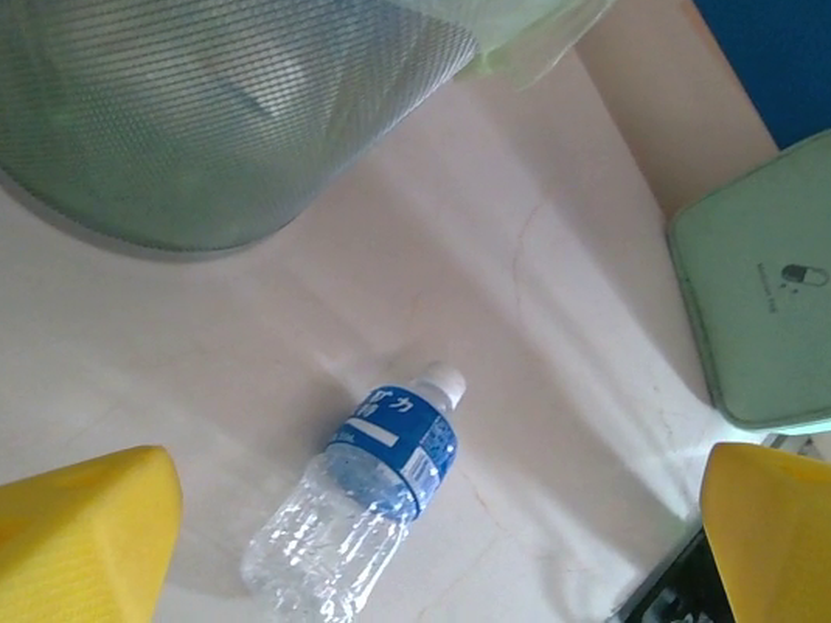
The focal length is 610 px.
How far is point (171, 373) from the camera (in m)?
0.325
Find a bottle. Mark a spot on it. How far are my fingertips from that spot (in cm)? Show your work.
Where the fingertips would meet: pixel (439, 476), depth ~ 9.4 cm
Bottle: pixel (316, 560), depth ~ 30.2 cm
Forward = object depth - fingertip depth = 30.2 - 9.4 = 20.8 cm
Right of the fingertips ~ -5.8 cm
Down from the fingertips ~ 12.0 cm
Total distance = sqrt(forward**2 + right**2 + down**2) = sqrt(20.8**2 + (-5.8)**2 + 12.0**2) = 24.7 cm
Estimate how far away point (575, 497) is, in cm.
45.7
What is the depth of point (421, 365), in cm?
42.5
